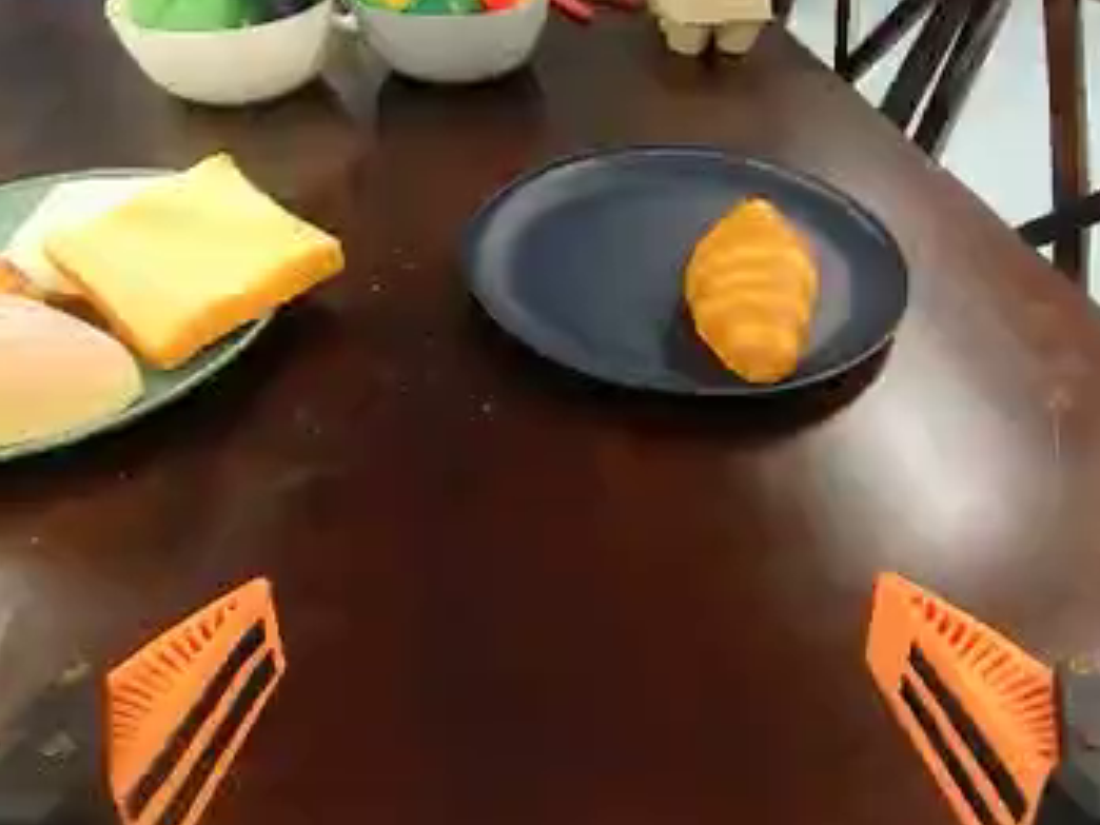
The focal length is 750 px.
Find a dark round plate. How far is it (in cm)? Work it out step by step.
Position in the image: (576, 254)
Opposite edges: (466, 270), (905, 270)
Size in pixels = 905 - 466 = 439 px
Actual size ~ 25.3 cm
Distance from the camera = focal length * actual size / size in pixels = 750 * 25.3 / 439 = 43.2 cm
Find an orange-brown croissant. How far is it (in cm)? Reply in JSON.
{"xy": [750, 276], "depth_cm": 39.1}
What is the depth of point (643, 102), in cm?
62.1
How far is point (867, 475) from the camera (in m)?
0.35
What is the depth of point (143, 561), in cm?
30.5
